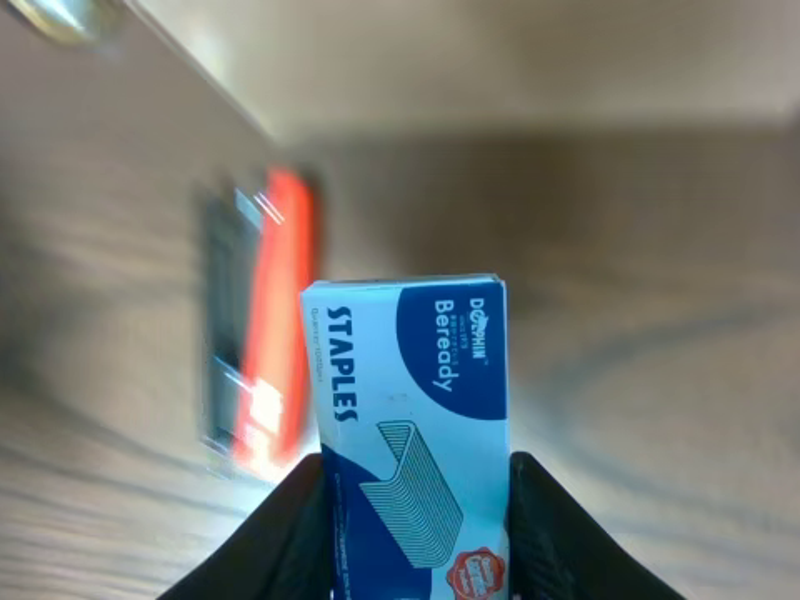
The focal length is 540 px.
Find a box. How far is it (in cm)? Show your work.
Position in the image: (404, 335)
Endpoints: (321, 444), (508, 436)
Apparent size = √((508 - 321)² + (444 - 436)²) = 187 px
Real size ≈ 2.8 cm
Distance = focal length · real size / apparent size = 540 · 2.8 / 187 = 8.1 cm
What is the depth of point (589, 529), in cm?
7.0
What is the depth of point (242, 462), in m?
0.209
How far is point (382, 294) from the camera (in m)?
0.076
